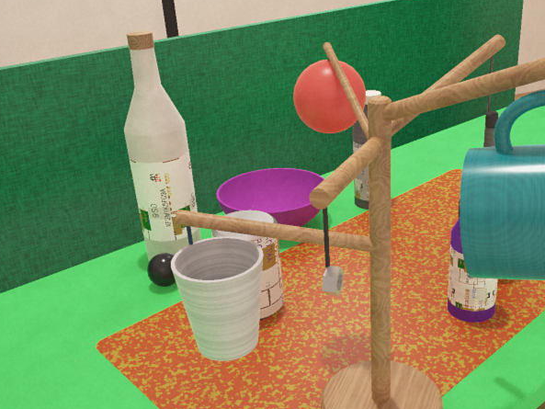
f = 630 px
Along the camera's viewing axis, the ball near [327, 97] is 54.4 cm out.
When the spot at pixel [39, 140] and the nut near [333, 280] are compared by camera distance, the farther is the spot at pixel [39, 140].
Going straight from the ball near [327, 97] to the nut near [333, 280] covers 22.1 cm.
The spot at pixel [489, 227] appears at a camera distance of 37.1 cm.
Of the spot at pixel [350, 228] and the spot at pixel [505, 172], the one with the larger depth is the spot at pixel [350, 228].
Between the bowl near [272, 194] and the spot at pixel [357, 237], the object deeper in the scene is the bowl near [272, 194].
